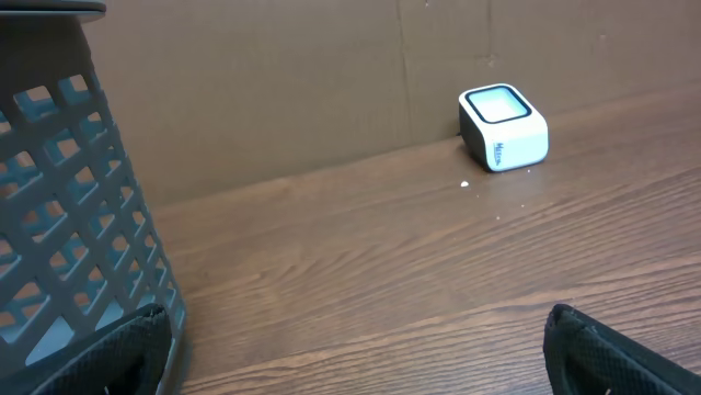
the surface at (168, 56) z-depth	528 millimeters.
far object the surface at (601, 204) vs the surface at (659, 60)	The surface at (659, 60).
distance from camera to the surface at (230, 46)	531 millimeters.
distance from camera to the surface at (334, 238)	434 millimeters.
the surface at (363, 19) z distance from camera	535 millimeters.
